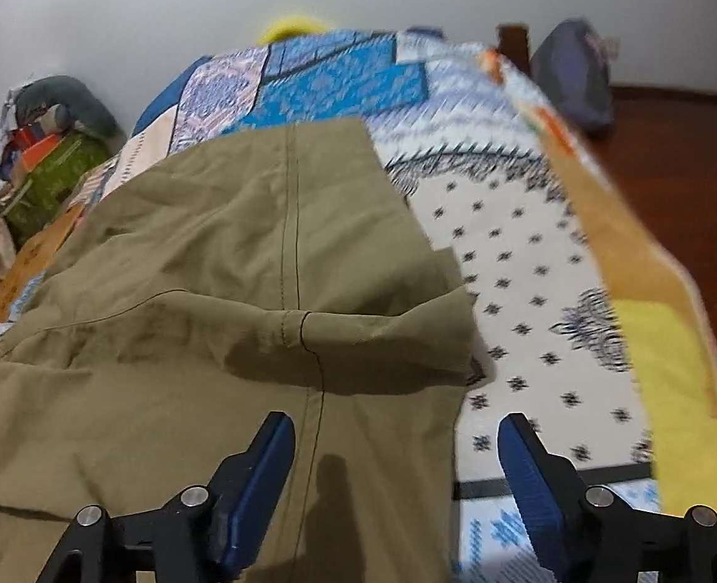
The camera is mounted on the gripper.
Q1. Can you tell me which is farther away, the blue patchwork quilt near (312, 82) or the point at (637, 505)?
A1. The blue patchwork quilt near (312, 82) is deeper.

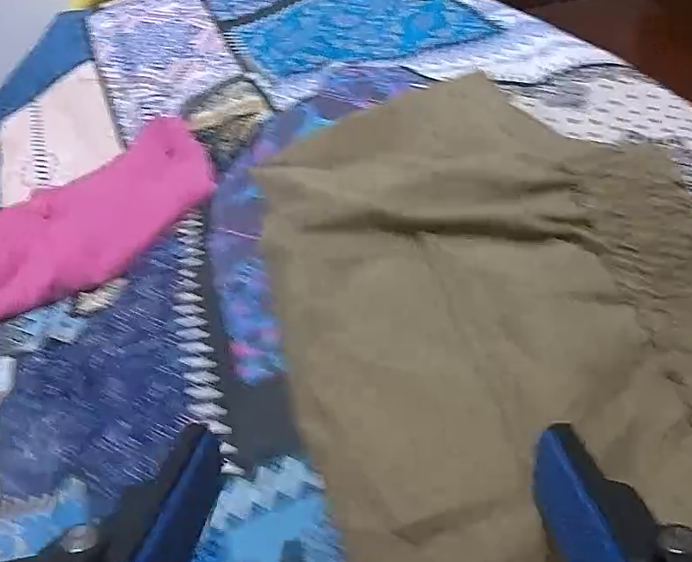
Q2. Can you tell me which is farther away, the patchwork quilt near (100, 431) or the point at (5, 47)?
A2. The point at (5, 47) is deeper.

